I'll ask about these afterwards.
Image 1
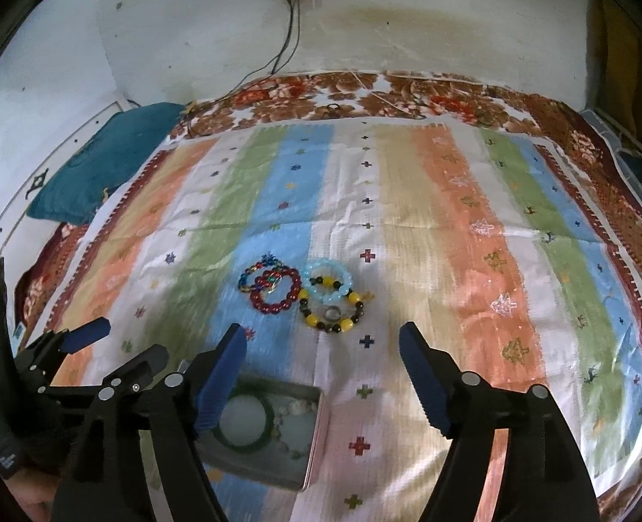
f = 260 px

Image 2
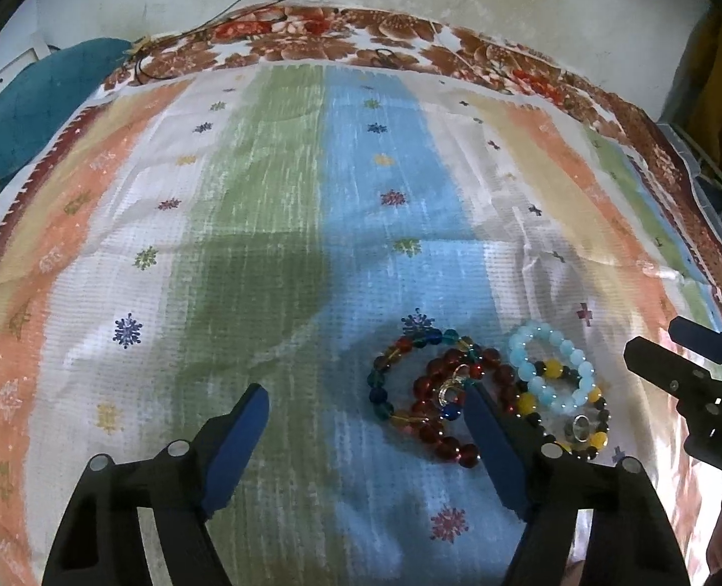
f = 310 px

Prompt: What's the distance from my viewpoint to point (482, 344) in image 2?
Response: 183mm.

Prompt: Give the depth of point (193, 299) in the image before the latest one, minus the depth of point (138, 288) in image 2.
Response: 166mm.

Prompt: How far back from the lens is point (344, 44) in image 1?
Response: 665mm.

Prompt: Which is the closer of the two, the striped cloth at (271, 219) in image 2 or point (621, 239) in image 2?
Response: The striped cloth at (271, 219) in image 2.

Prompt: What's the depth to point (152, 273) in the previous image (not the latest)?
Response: 379mm.

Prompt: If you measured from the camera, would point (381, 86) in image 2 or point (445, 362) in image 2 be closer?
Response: Point (445, 362) in image 2.

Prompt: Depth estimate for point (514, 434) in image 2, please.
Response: 76mm.

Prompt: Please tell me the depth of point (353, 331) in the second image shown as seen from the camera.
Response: 179mm.

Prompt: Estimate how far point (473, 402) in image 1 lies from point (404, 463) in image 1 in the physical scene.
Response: 189mm.

